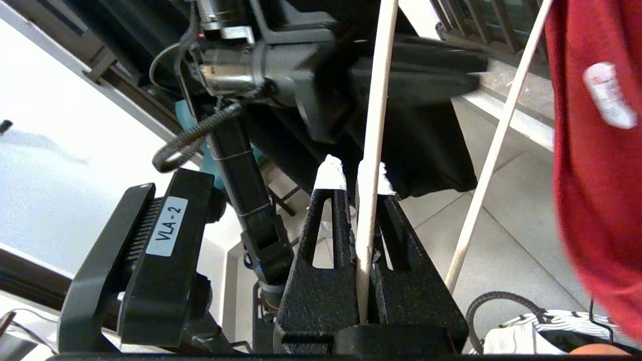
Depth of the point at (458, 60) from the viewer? 0.182 m
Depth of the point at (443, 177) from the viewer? 0.569 m
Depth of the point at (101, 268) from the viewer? 0.133 m
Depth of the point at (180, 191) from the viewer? 0.179 m
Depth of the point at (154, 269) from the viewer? 0.136 m
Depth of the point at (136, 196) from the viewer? 0.177 m
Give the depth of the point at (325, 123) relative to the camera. 0.218 m
